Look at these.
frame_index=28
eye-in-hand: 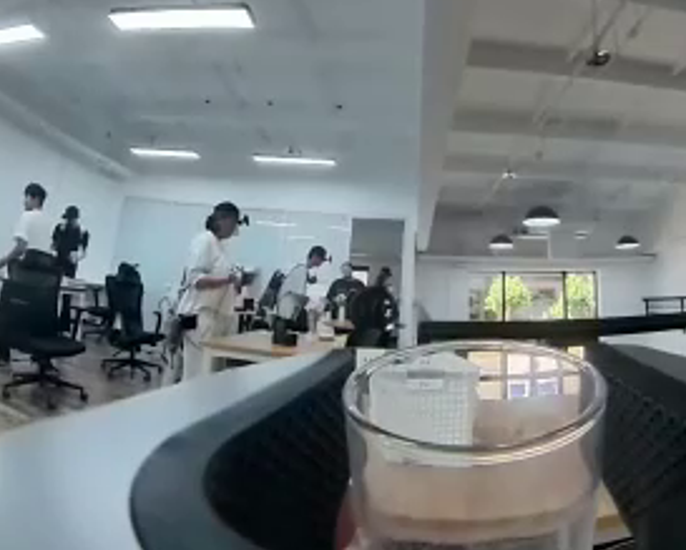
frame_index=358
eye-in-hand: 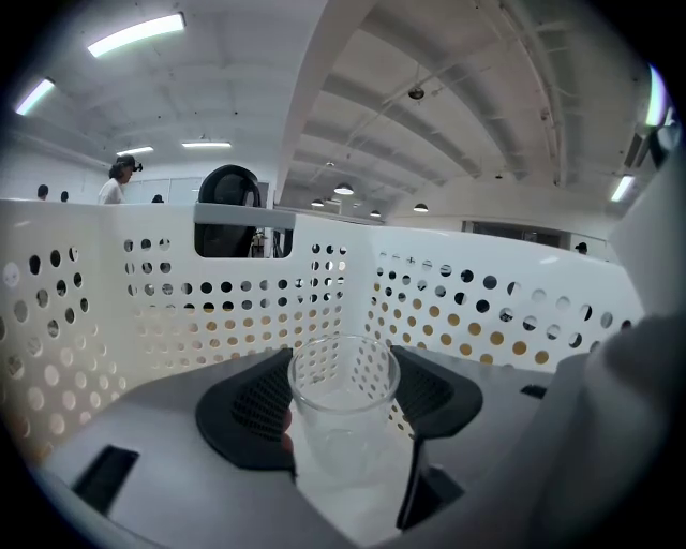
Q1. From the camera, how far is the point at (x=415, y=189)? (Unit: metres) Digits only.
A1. 6.61

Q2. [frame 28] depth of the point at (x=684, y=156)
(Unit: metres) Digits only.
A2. 5.03

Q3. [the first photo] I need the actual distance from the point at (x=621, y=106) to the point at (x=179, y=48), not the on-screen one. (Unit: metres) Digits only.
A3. 6.14

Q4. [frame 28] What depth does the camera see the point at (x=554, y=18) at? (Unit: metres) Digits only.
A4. 2.75

